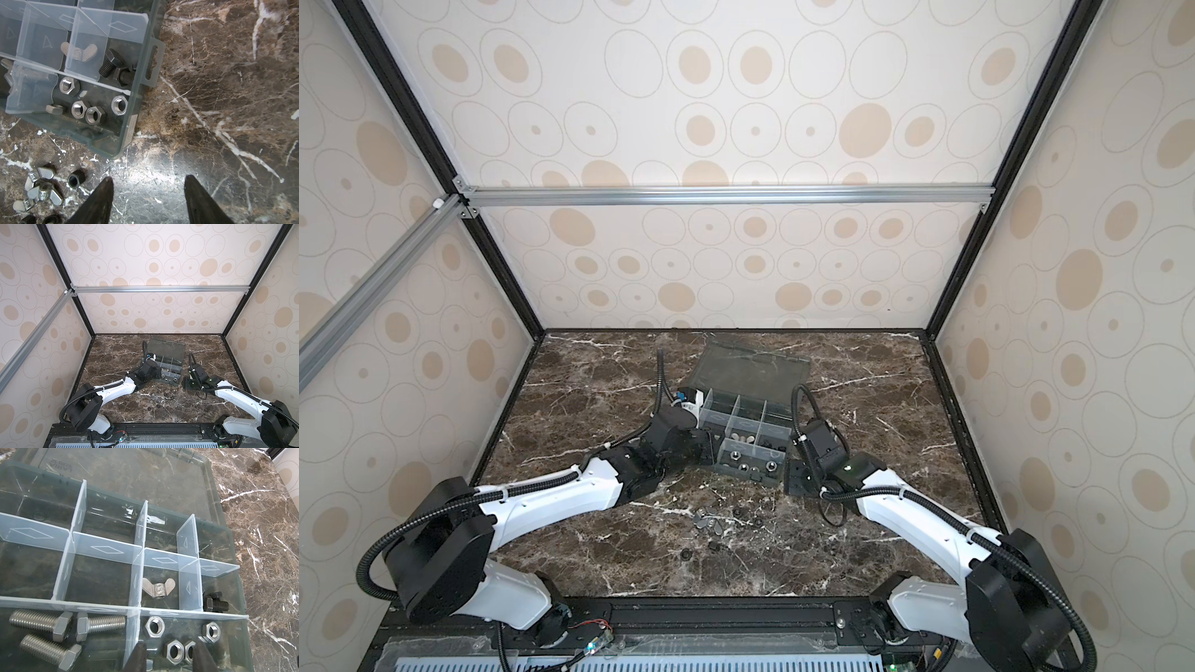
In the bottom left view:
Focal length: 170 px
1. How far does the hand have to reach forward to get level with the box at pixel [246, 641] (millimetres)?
Approx. 84 millimetres.
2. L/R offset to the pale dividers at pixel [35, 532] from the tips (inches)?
Left by 5.2 inches.
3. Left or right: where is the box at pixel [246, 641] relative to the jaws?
Right.
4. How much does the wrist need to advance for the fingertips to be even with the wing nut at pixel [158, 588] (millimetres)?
Approx. 118 millimetres.
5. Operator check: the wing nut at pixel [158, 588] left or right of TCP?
Left.
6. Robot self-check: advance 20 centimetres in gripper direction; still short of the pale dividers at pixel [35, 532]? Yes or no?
No.
